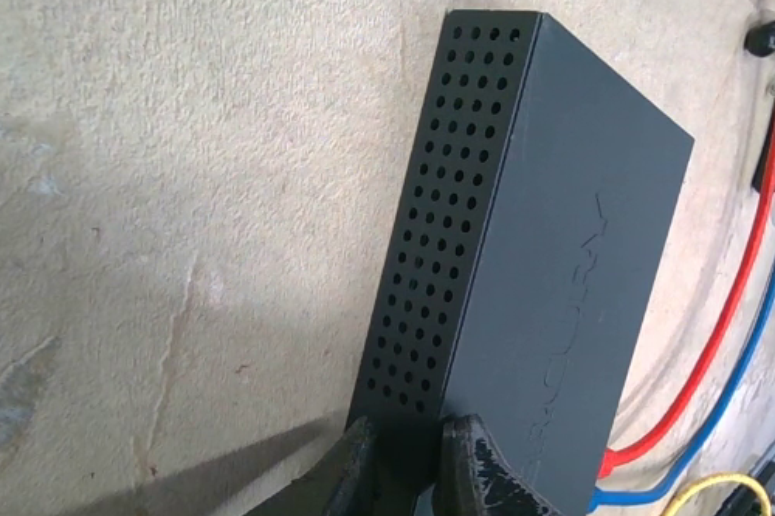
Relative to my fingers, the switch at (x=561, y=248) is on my right.
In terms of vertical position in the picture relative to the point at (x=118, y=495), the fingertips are further up.
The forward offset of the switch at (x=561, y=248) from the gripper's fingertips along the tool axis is 4 centimetres.
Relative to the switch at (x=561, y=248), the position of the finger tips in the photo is lower.
